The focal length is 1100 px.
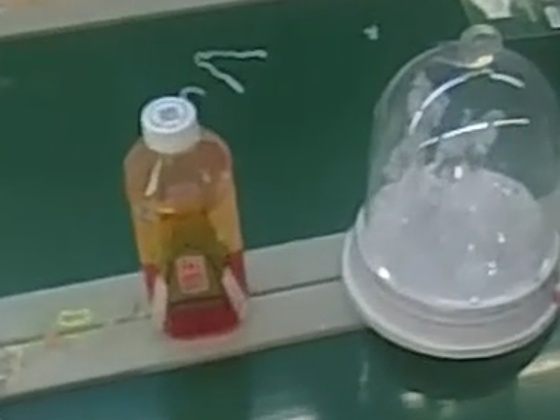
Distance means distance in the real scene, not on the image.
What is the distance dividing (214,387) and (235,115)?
0.774 ft

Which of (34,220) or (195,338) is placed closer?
(195,338)

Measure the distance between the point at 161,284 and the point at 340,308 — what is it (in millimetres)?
130

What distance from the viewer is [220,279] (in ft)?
2.299

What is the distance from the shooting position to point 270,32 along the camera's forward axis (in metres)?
0.954

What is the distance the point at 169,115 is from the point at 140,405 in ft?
1.022

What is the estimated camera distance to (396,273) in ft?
2.466

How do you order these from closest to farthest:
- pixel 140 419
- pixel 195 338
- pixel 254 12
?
pixel 195 338, pixel 140 419, pixel 254 12

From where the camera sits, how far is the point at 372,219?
764mm

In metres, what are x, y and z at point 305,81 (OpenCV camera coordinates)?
(0.023, -0.113, 0.963)

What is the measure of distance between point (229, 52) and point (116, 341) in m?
0.303

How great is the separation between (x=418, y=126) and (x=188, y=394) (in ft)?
0.974

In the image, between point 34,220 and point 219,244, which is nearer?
point 219,244

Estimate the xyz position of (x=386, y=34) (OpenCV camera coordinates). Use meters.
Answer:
(0.097, -0.161, 0.999)

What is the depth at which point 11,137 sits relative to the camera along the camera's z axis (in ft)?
2.866

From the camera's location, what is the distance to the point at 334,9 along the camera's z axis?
3.146 feet

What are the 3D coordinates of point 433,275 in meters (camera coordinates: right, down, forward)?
(0.104, 0.044, 0.745)

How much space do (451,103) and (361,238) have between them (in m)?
0.112

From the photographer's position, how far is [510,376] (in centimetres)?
81.3

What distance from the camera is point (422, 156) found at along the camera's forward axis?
750mm

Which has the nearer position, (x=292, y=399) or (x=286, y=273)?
(x=286, y=273)

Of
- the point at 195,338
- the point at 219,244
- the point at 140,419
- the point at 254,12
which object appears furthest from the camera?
the point at 254,12

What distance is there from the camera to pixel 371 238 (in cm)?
76.1
